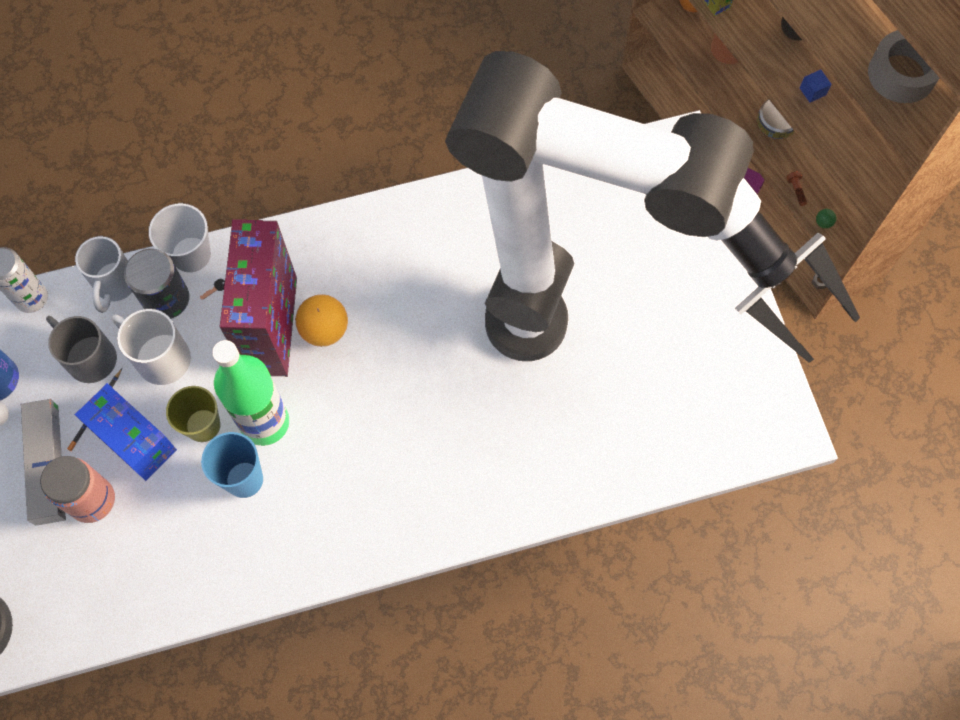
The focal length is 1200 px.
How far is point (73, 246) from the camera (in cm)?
264.4
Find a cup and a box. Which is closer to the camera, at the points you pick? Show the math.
Cup: pixel (182, 236), depth ≈ 190.4 cm
Box: pixel (126, 431), depth ≈ 172.6 cm
Compare the depths: 172.6 < 190.4
Answer: box
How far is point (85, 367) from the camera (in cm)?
177.4
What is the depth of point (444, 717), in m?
2.301
